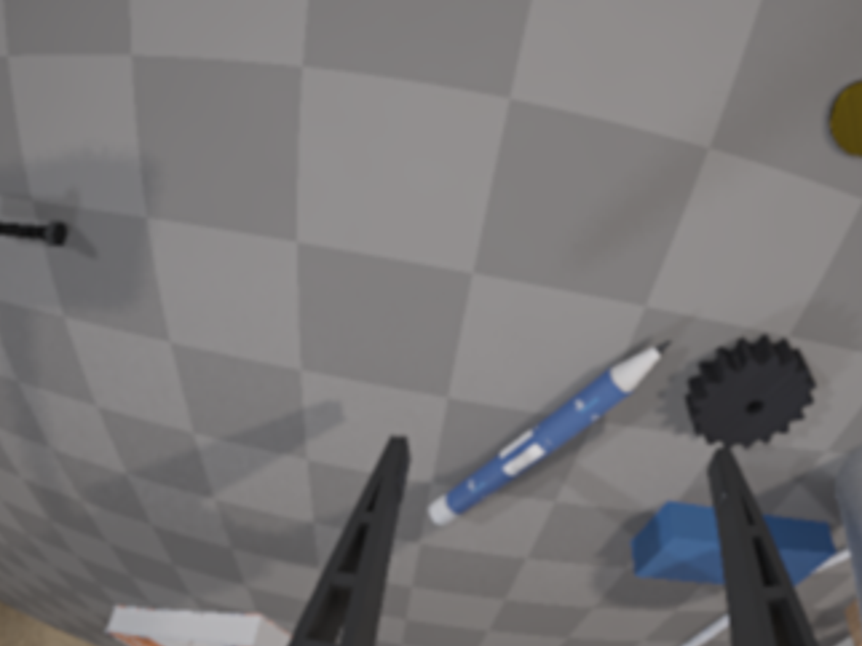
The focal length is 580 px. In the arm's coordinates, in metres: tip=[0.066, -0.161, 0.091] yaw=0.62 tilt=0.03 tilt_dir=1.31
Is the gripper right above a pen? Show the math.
Pen: at (547, 435)
Spot straight below the gripper: (558, 373)
Gap right in the picture ≈ -0.002 m
Gap up in the picture ≈ -0.018 m
Picture right, in the arm's axes = (cos(yaw), sin(yaw)) = (cos(0.62), sin(0.62)) = (0.814, 0.581)
Picture up, in the arm's axes = (-sin(yaw), cos(yaw)) = (-0.581, 0.814)
Move = gap right * picture right + gap up * picture up = -0.002 * (0.814, 0.581) + (-0.018) * (-0.581, 0.814) = (0.009, -0.016) m
Goal = tip + move = (0.066, -0.161) + (0.009, -0.016) = (0.075, -0.177) m
Length of the move = sqrt(0.009^2 + (-0.016)^2) = 0.018 m
Lined up (within 0.02 m)? 0.018 < 0.02, so yes
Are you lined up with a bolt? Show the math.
Bolt: at (38, 231)
Spot straight below the gripper: (558, 373)
Gap right in the picture ≈ -0.163 m
Gap up in the picture ≈ 0.055 m
Picture right, in the arm's axes = (cos(yaw), sin(yaw)) = (cos(0.62), sin(0.62)) = (0.814, 0.581)
Picture up, in the arm's axes = (-sin(yaw), cos(yaw)) = (-0.581, 0.814)
Move = gap right * picture right + gap up * picture up = -0.163 * (0.814, 0.581) + 0.055 * (-0.581, 0.814) = (-0.165, -0.050) m
Goal = tip + move = (0.066, -0.161) + (-0.165, -0.050) = (-0.099, -0.211) m
Length of the move = sqrt((-0.165)^2 + (-0.050)^2) = 0.172 m
Lined up (within 0.02 m)? 0.172 >= 0.02, so no
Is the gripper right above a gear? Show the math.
Gear: at (748, 381)
Spot straight below the gripper: (558, 373)
Gap right in the picture ≈ 0.056 m
Gap up in the picture ≈ 0.008 m
Picture right, in the arm's axes = (cos(yaw), sin(yaw)) = (cos(0.62), sin(0.62)) = (0.814, 0.581)
Picture up, in the arm's axes = (-sin(yaw), cos(yaw)) = (-0.581, 0.814)
Move = gap right * picture right + gap up * picture up = 0.056 * (0.814, 0.581) + 0.008 * (-0.581, 0.814) = (0.041, 0.039) m
Goal = tip + move = (0.066, -0.161) + (0.041, 0.039) = (0.107, -0.122) m
Length of the move = sqrt(0.041^2 + 0.039^2) = 0.057 m
Lined up (within 0.02 m)? 0.057 >= 0.02, so no
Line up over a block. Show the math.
Block: at (694, 545)
Spot straight below the gripper: (558, 373)
Gap right in the picture ≈ 0.059 m
Gap up in the picture ≈ -0.074 m
Picture right, in the arm's axes = (cos(yaw), sin(yaw)) = (cos(0.62), sin(0.62)) = (0.814, 0.581)
Picture up, in the arm's axes = (-sin(yaw), cos(yaw)) = (-0.581, 0.814)
Move = gap right * picture right + gap up * picture up = 0.059 * (0.814, 0.581) + (-0.074) * (-0.581, 0.814) = (0.091, -0.026) m
Goal = tip + move = (0.066, -0.161) + (0.091, -0.026) = (0.157, -0.187) m
Length of the move = sqrt(0.091^2 + (-0.026)^2) = 0.095 m
Lined up already (within 0.02 m)? 0.095 >= 0.02, so no
